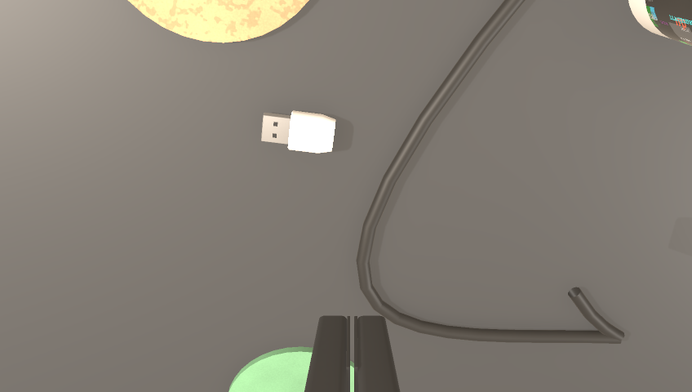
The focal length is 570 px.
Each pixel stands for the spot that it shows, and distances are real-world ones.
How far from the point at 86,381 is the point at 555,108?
283 millimetres

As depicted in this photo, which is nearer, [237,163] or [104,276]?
[237,163]

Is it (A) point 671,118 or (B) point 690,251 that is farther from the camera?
(B) point 690,251

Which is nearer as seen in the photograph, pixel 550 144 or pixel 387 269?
pixel 550 144

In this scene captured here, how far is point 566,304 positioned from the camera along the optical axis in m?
0.299

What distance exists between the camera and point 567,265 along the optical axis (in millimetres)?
289

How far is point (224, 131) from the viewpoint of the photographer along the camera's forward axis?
258 mm

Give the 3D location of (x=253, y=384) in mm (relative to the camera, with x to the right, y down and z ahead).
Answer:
(-51, 103, 314)

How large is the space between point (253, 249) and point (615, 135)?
0.585 feet

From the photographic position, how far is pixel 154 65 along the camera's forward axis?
245 millimetres

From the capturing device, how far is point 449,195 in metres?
0.272

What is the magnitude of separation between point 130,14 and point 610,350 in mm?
292

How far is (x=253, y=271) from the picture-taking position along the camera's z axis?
28.9 cm

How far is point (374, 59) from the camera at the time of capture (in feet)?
0.804

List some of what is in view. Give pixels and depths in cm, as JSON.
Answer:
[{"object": "plug", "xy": [299, 131], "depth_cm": 24.8}]

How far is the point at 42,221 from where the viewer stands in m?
0.276

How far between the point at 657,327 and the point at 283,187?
0.212 metres

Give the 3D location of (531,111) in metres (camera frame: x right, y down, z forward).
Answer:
(0.083, -0.038, 0.255)
